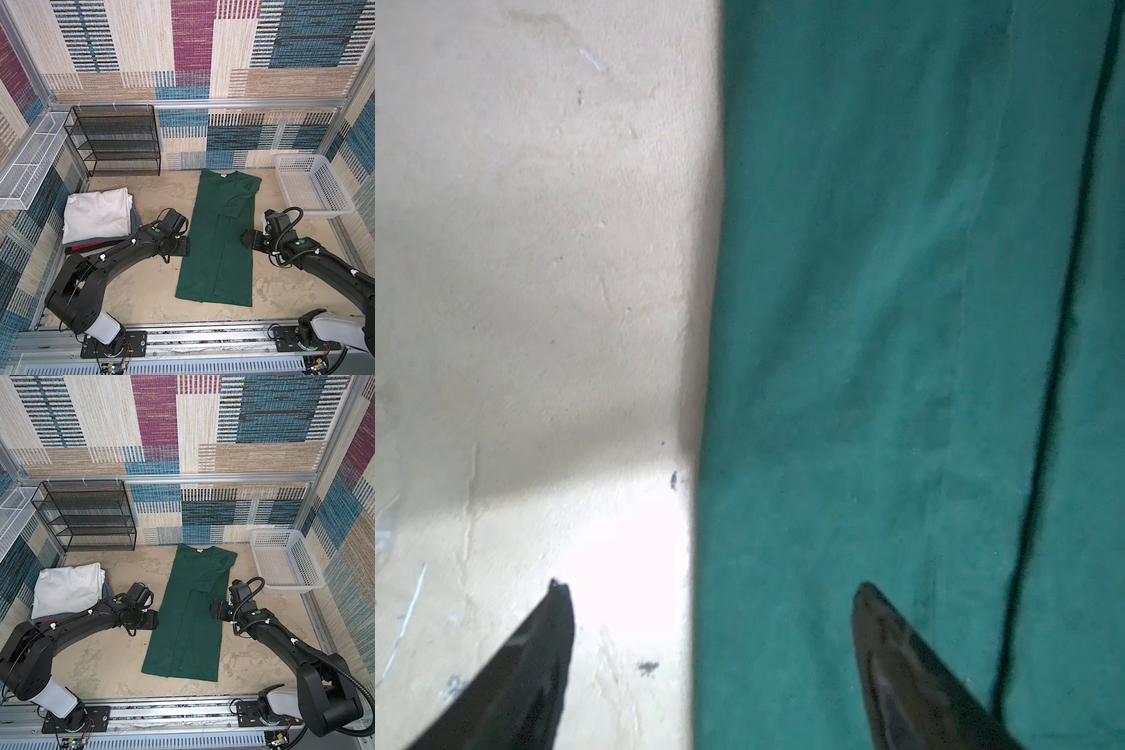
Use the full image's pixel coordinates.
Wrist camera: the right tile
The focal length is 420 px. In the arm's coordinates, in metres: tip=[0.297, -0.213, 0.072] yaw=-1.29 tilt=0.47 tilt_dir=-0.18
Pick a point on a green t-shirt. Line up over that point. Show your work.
Green t-shirt: at (882, 325)
Spot straight below the gripper: (675, 506)
Gap right in the picture ≈ 0.077 m
Gap up in the picture ≈ 0.061 m
Picture right, in the arm's axes = (cos(yaw), sin(yaw)) = (cos(-1.29), sin(-1.29)) = (0.277, -0.961)
Picture up, in the arm's axes = (-sin(yaw), cos(yaw)) = (0.961, 0.277)
Move = gap right × picture right + gap up × picture up = 0.077 × (0.277, -0.961) + 0.061 × (0.961, 0.277) = (0.080, -0.057) m
Target = tip + move = (0.297, -0.213) + (0.080, -0.057) = (0.377, -0.270) m
Distance to move = √(0.080² + (-0.057)²) = 0.098 m
Already lined up (within 0.02 m)? 0.098 ≥ 0.02, so no
